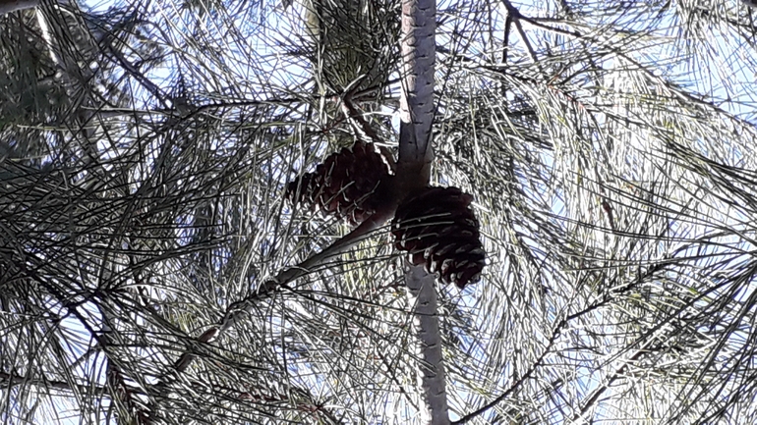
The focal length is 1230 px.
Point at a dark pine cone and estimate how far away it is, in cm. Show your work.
Position in the image: (343, 183)
Edge pixels: (294, 202), (388, 165)
Size in the image = √((388 − 294)² + (202 − 165)²) = 101 px
True size ≈ 8.0 cm
Distance = focal length × true size ÷ size in the image = 1230 × 8.0 ÷ 101 = 97.4 cm
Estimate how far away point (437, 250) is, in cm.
92.3
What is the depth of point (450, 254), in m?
0.92
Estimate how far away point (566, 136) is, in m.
1.10
